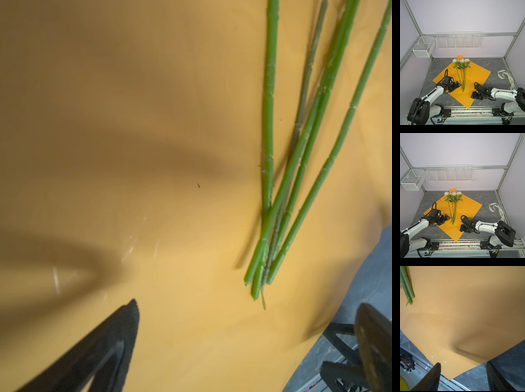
**Estimate the camera's range to the spot at pixel column 162, row 233. Measure in cm. Roughly is fine. Digits only.**
12

**Give me the depth of the green stems at column 296, row 152. Measure in cm. Roughly is fine. Digits only.**
14

**Is the spot at pixel column 369, row 294 nearer to the point the photo was taken from than the spot at pixel column 7, row 109? True or false?**
false

**How far back from the lens is the spot at pixel column 27, row 198 in cm? Roughly is fine. Digits only.**
10

